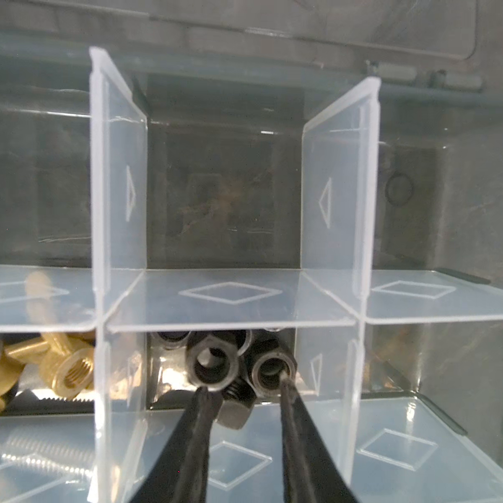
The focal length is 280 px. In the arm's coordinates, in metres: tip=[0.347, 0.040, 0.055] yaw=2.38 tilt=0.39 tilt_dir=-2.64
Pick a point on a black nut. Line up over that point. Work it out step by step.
Black nut: pixel (213, 364)
Going straight down, the gripper lands at: (242, 365)
Offset right in the image: about -0.013 m
Offset up in the image: about -0.001 m
Image right, in the arm's axes = (cos(yaw), sin(yaw)) = (cos(2.38), sin(2.38)) = (-0.724, 0.690)
Image up, in the arm's axes = (-sin(yaw), cos(yaw)) = (-0.690, -0.724)
Move = offset right * image right + offset up * image up = -0.013 * (-0.724, 0.690) + (-0.001) * (-0.690, -0.724) = (0.010, -0.008) m
Target = tip + move = (0.347, 0.040) + (0.010, -0.008) = (0.357, 0.032) m
Length of the move = sqrt(0.010^2 + (-0.008)^2) = 0.013 m
Lined up before moving (within 0.02 m)? 0.013 < 0.02, so yes
